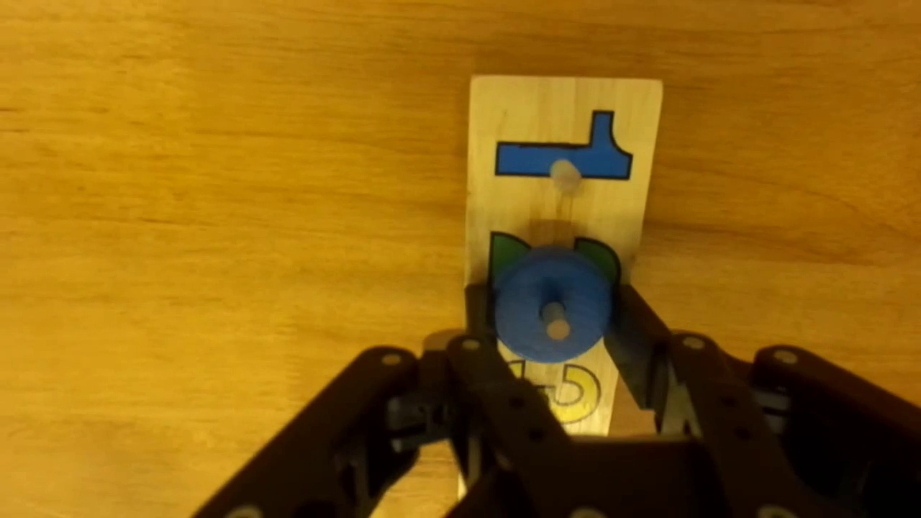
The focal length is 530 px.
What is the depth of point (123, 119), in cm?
16.3
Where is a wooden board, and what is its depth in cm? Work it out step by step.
Position in the image: (529, 110)
Edge pixels: (468, 179), (648, 184)
Size in the image = √((648 - 468)² + (184 - 179)²) = 180 px
True size ≈ 5.5 cm
Depth = focal length × true size / size in the image = 530 × 5.5 / 180 = 16.2 cm
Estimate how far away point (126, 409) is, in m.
0.206
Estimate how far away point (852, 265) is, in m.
0.175
